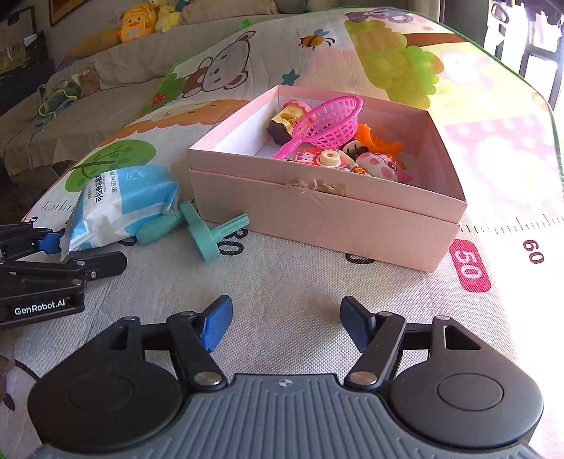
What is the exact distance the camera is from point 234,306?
168mm

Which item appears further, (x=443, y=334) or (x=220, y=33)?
(x=220, y=33)

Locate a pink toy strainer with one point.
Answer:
(331,124)

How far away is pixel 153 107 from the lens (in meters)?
0.66

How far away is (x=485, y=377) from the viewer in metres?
0.05

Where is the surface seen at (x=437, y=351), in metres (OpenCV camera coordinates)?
(0.045, 0.033, 0.063)

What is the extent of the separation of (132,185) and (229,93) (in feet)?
1.52

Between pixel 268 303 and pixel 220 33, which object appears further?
pixel 220 33

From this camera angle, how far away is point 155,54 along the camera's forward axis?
3.338ft

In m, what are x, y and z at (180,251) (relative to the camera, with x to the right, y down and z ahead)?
(-0.085, 0.011, 0.200)

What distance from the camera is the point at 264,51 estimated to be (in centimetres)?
51.8

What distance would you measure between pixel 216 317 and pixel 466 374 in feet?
0.33

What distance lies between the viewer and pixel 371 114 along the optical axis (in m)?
0.29

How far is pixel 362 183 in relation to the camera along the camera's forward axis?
0.495ft

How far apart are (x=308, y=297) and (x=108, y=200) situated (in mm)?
171

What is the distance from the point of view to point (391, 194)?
0.15 meters

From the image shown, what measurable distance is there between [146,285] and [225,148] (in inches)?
5.38

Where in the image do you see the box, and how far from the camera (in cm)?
[317, 208], 17.4 cm

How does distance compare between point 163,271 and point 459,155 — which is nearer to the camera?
point 163,271
